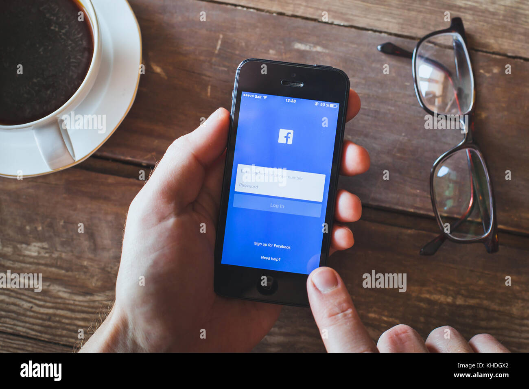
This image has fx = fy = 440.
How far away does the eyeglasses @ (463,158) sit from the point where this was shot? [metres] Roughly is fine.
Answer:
The eyeglasses @ (463,158) sits about 0.26 m away.
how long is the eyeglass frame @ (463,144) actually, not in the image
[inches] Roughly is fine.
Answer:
About 5 in, I think.
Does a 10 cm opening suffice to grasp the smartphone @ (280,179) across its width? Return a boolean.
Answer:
True
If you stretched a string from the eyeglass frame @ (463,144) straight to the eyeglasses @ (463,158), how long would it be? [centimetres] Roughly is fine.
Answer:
I'd say 1 cm.
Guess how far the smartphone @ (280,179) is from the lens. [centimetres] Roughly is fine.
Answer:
It's about 23 cm away.
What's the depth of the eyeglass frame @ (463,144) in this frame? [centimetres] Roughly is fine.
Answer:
Approximately 26 cm.
